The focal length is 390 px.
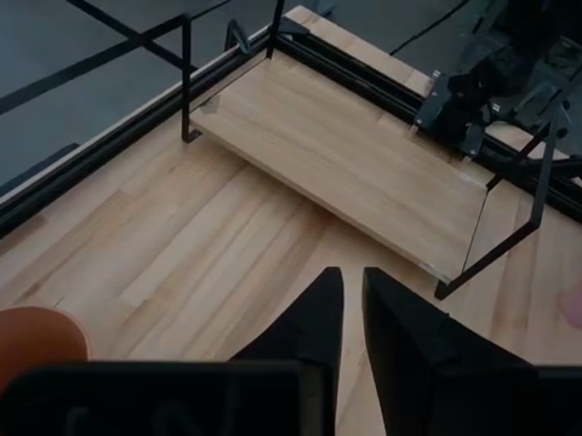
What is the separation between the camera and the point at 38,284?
40.3 cm

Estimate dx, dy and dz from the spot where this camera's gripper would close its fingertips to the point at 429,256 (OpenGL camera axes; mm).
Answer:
(156, -28, -371)

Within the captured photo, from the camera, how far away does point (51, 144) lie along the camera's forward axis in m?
1.578

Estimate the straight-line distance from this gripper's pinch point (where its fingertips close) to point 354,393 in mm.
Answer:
346

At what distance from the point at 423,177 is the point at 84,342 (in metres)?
0.464

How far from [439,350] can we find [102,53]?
2231mm

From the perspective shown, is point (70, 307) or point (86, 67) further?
point (86, 67)

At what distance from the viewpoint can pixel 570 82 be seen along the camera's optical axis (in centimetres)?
225.3

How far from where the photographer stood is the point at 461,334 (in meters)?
0.065

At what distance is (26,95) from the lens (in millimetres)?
1684

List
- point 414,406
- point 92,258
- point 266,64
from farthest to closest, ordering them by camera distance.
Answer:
point 266,64 → point 92,258 → point 414,406

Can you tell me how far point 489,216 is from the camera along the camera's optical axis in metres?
0.616

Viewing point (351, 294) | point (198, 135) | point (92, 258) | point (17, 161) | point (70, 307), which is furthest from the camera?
point (17, 161)

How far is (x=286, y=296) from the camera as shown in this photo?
455 millimetres

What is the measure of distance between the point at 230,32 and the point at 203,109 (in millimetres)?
241

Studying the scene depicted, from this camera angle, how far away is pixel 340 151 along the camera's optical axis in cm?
54.9

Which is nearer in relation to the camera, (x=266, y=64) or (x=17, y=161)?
(x=266, y=64)

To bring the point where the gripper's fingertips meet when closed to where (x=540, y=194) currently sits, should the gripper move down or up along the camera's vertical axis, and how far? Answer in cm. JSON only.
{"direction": "up", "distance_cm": 4.4}

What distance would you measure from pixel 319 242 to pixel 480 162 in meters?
0.362

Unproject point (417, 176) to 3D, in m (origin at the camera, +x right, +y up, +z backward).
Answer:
(0.185, 0.061, -0.559)

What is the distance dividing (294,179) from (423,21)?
312.2cm

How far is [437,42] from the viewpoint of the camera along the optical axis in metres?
2.873

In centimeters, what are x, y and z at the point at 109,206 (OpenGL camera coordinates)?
(-20.9, 1.3, -47.0)

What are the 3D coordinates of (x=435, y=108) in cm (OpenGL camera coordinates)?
(26.1, 19.8, -68.9)

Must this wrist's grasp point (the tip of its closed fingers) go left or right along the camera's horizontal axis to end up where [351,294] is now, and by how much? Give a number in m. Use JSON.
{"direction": "right", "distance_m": 0.055}

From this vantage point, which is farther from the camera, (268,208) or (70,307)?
(268,208)

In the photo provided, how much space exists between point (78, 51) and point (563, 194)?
2.067 meters
